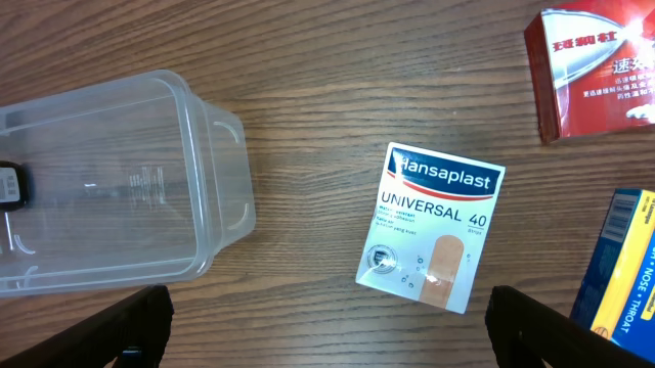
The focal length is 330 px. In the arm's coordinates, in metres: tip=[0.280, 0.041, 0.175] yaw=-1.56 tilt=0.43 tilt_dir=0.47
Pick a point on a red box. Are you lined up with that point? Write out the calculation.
Red box: at (600, 66)
Spot straight below the gripper: (370, 215)
Gap right in the image ≈ 0.147 m
Gap up in the image ≈ 0.104 m
Image right, in the arm's axes = (cos(yaw), sin(yaw)) = (cos(-1.56), sin(-1.56)) = (0.011, -1.000)
Image up, in the arm's axes = (-sin(yaw), cos(yaw)) = (1.000, 0.011)
Move = gap right * image right + gap up * image up = 0.147 * (0.011, -1.000) + 0.104 * (1.000, 0.011) = (0.106, -0.146) m
Target = tip + move = (0.280, 0.041) + (0.106, -0.146) = (0.386, -0.105) m
Length of the move = sqrt(0.106^2 + (-0.146)^2) = 0.180 m
Lined up (within 0.02 m)? 0.180 >= 0.02, so no
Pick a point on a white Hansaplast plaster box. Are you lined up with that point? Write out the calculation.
White Hansaplast plaster box: at (430, 225)
Spot straight below the gripper: (370, 215)
Gap right in the image ≈ 0.043 m
Gap up in the image ≈ 0.000 m
Image right, in the arm's axes = (cos(yaw), sin(yaw)) = (cos(-1.56), sin(-1.56)) = (0.011, -1.000)
Image up, in the arm's axes = (-sin(yaw), cos(yaw)) = (1.000, 0.011)
Move = gap right * image right + gap up * image up = 0.043 * (0.011, -1.000) + 0.000 * (1.000, 0.011) = (0.000, -0.043) m
Target = tip + move = (0.280, 0.041) + (0.000, -0.043) = (0.280, -0.002) m
Length of the move = sqrt(0.000^2 + (-0.043)^2) = 0.043 m
Lined up (within 0.02 m)? 0.043 >= 0.02, so no
